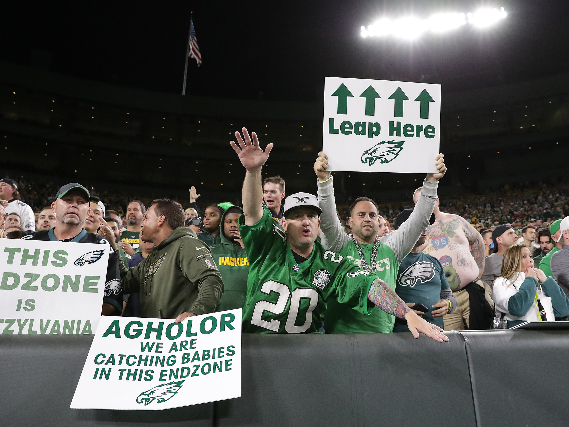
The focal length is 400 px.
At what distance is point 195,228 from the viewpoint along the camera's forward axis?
574cm

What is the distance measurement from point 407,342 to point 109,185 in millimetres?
28125

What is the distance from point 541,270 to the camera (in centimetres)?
402

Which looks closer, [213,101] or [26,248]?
[26,248]

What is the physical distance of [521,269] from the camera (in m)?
3.57

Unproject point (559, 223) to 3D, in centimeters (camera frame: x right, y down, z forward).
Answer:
(373, 14, 559)

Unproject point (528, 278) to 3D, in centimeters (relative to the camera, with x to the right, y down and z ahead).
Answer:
(199, 53, 335)

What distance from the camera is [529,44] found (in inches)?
993

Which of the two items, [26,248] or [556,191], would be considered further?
[556,191]

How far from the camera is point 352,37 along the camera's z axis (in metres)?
25.4

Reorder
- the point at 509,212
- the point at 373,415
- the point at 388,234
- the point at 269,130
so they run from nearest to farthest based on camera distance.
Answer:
the point at 373,415, the point at 388,234, the point at 509,212, the point at 269,130

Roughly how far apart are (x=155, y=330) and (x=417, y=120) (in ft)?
7.63

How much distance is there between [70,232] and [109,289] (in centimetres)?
61

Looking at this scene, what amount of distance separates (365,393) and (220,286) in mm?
1004

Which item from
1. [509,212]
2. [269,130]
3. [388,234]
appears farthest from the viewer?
[269,130]

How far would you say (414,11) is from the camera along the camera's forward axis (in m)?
19.5

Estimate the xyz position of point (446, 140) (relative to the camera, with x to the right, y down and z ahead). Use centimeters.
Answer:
(1110, -499, 2797)

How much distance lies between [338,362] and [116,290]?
1568 mm

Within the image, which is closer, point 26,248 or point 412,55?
point 26,248

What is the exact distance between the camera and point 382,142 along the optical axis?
295cm

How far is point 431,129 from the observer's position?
3.01 metres

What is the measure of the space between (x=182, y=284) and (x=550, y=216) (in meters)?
20.4

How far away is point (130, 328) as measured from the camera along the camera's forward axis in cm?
185
